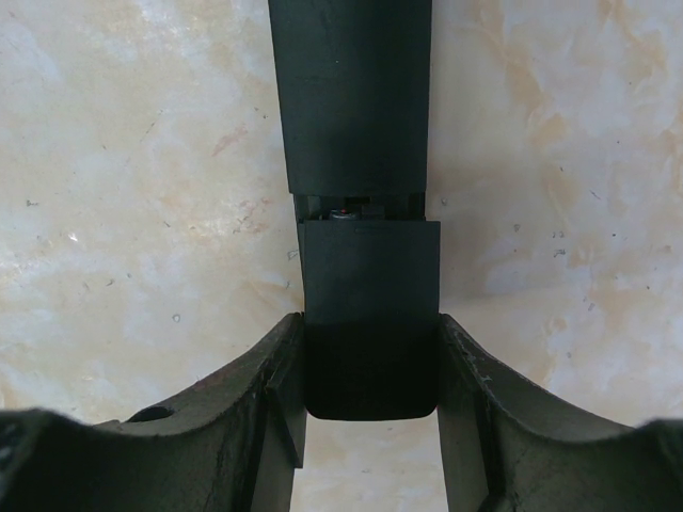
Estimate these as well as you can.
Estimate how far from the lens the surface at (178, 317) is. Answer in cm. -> It's roughly 15.8 centimeters from the lens.
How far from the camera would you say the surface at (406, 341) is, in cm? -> Depth: 12.6 centimeters.
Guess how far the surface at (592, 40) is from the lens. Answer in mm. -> Looks like 119 millimeters.
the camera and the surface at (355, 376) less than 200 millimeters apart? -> Yes
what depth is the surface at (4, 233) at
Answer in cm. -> About 14.3 centimeters from the camera.
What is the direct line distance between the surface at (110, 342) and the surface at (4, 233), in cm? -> My estimate is 4.6 centimeters.
